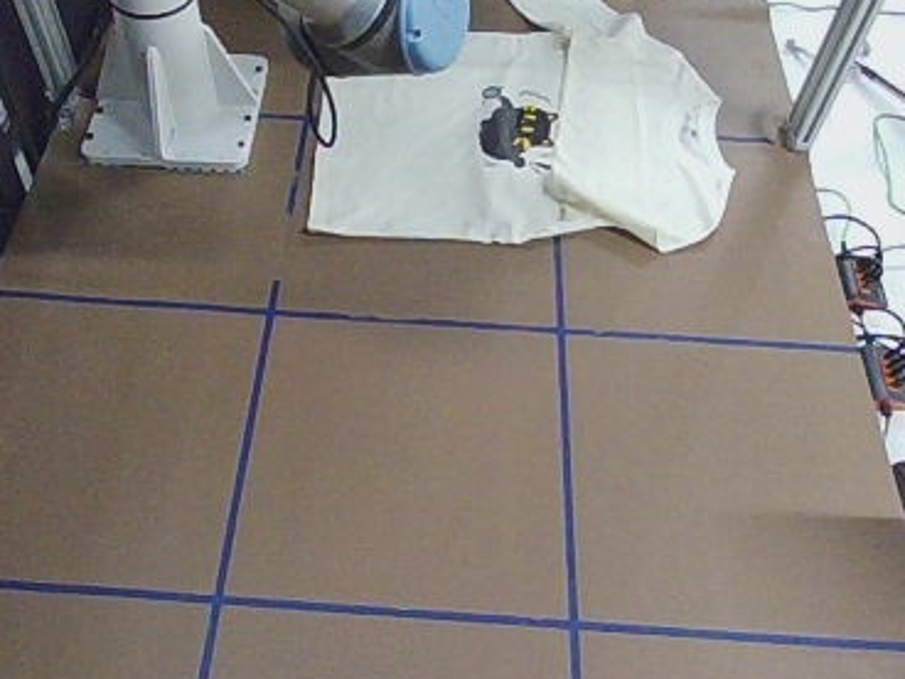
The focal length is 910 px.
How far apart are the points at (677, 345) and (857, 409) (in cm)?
23.4
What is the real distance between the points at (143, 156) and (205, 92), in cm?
13.9
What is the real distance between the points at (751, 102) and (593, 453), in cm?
74.0
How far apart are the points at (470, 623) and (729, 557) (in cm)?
31.4
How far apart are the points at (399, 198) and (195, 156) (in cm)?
32.9
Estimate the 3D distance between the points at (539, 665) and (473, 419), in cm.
31.1
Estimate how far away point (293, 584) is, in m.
1.03
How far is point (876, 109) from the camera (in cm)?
164.9
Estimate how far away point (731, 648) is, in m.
0.99
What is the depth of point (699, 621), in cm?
100.7
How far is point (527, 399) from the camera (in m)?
1.17
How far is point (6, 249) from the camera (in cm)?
132.4
